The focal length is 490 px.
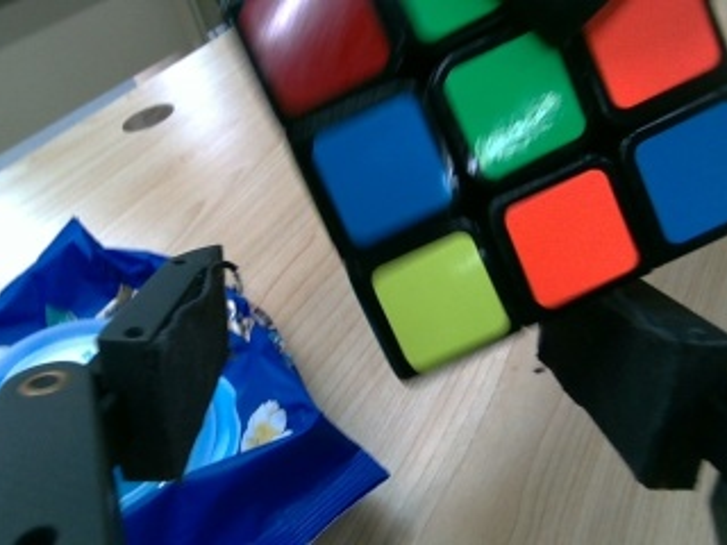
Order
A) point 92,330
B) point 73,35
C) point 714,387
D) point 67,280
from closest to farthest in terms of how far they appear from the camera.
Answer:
1. point 714,387
2. point 92,330
3. point 67,280
4. point 73,35

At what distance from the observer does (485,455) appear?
0.163 metres

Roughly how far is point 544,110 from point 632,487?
12.4cm

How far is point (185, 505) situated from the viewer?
0.125 metres

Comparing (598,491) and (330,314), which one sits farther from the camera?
(330,314)

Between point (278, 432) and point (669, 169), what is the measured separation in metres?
0.116

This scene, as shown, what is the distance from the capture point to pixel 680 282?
0.199 m

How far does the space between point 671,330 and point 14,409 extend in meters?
0.091

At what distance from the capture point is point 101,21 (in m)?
1.458

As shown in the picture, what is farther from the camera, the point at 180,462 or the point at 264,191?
the point at 264,191

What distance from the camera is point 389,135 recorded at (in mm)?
77

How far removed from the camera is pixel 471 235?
0.083 meters

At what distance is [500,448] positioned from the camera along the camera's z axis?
0.164 meters

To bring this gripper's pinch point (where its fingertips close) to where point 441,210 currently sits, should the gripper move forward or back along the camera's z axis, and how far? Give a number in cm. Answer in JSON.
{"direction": "back", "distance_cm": 3.2}

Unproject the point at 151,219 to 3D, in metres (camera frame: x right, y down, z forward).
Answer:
(-0.137, -0.034, 0.308)

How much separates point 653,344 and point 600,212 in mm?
22

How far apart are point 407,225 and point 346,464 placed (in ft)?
0.290

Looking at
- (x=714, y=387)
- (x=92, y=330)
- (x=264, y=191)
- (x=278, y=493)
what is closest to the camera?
(x=714, y=387)

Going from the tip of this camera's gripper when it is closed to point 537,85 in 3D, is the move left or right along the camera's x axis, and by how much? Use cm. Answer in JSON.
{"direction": "right", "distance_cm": 2.3}

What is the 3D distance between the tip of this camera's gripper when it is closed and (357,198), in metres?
0.038

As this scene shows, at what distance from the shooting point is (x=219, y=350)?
0.092 m

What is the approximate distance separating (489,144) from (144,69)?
1845mm

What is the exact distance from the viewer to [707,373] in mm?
71

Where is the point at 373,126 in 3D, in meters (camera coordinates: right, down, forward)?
(0.001, -0.023, 0.077)

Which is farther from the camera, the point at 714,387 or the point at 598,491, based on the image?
the point at 598,491

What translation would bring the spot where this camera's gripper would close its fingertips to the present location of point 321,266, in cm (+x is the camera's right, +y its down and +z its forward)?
(-2.5, -0.9, 13.2)

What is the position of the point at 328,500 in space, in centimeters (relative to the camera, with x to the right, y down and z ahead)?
(-1.0, 6.2, 13.4)
